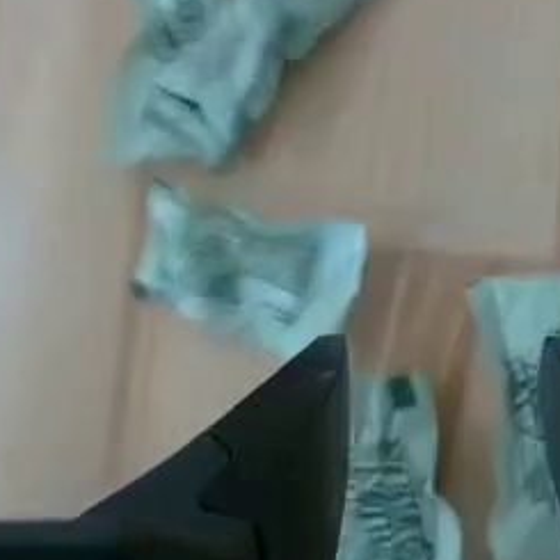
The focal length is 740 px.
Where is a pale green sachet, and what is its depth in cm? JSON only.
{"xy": [252, 277], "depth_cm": 16.7}
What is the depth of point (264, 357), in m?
0.168
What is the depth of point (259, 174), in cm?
17.5
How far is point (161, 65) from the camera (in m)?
0.176
